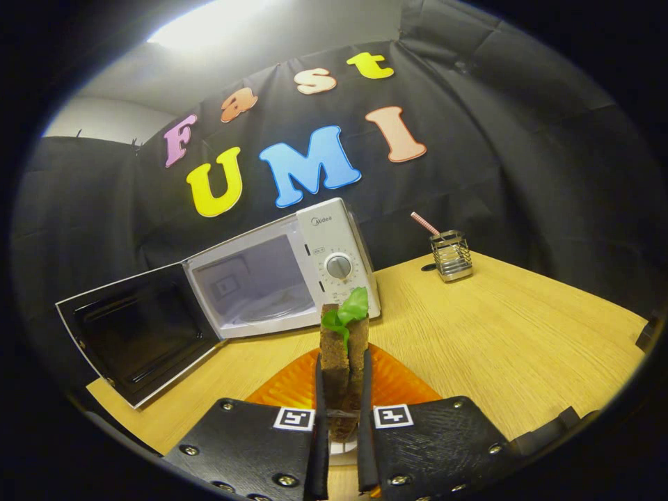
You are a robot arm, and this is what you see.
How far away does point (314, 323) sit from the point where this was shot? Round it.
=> Looking through the camera, point (314, 323) is about 43 centimetres away.
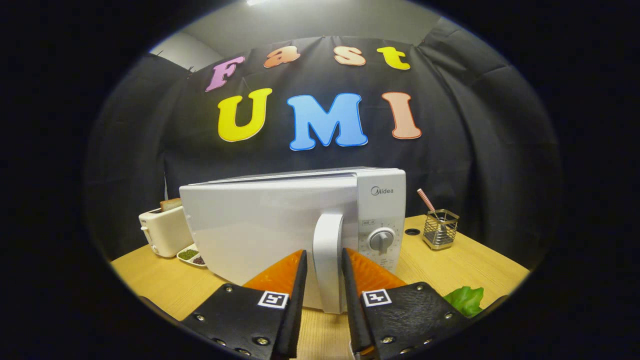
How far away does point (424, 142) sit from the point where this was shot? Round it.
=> Looking through the camera, point (424, 142) is about 61 centimetres away.
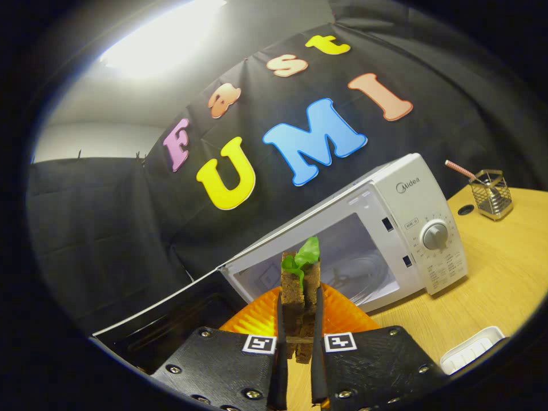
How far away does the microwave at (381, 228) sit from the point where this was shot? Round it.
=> Looking through the camera, the microwave at (381, 228) is about 23 centimetres away.
